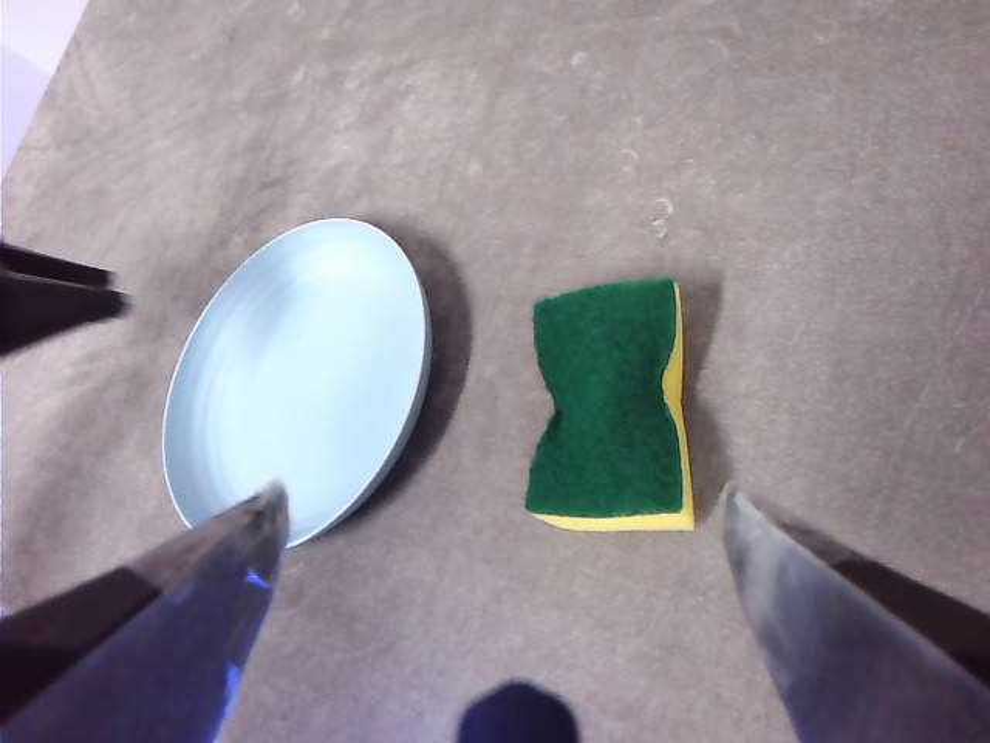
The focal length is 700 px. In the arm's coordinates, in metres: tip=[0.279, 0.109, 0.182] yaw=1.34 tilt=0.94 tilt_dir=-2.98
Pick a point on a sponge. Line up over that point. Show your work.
Sponge: pixel (610, 471)
Spot straight below the gripper: (708, 620)
Offset right in the image ≈ -0.024 m
Offset up in the image ≈ 0.052 m
Image right, in the arm's axes = (cos(yaw), sin(yaw)) = (cos(1.34), sin(1.34)) = (0.229, 0.973)
Image up, in the arm's axes = (-sin(yaw), cos(yaw)) = (-0.973, 0.229)
Move = offset right × image right + offset up × image up = -0.024 × (0.229, 0.973) + 0.052 × (-0.973, 0.229) = (-0.056, -0.011) m
Target = tip + move = (0.279, 0.109) + (-0.056, -0.011) = (0.223, 0.098) m
Length of the move = √((-0.056)² + (-0.011)²) = 0.057 m
Lined up already (within 0.02 m)? 0.057 ≥ 0.02, so no
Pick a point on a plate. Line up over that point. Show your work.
Plate: pixel (297, 387)
Spot straight below the gripper: (708, 620)
Offset right in the image ≈ -0.227 m
Offset up in the image ≈ 0.143 m
Image right, in the arm's axes = (cos(yaw), sin(yaw)) = (cos(1.34), sin(1.34)) = (0.229, 0.973)
Image up, in the arm's axes = (-sin(yaw), cos(yaw)) = (-0.973, 0.229)
Move = offset right × image right + offset up × image up = -0.227 × (0.229, 0.973) + 0.143 × (-0.973, 0.229) = (-0.191, -0.188) m
Target = tip + move = (0.279, 0.109) + (-0.191, -0.188) = (0.088, -0.079) m
Length of the move = √((-0.191)² + (-0.188)²) = 0.268 m
Lined up already (within 0.02 m)? 0.268 ≥ 0.02, so no
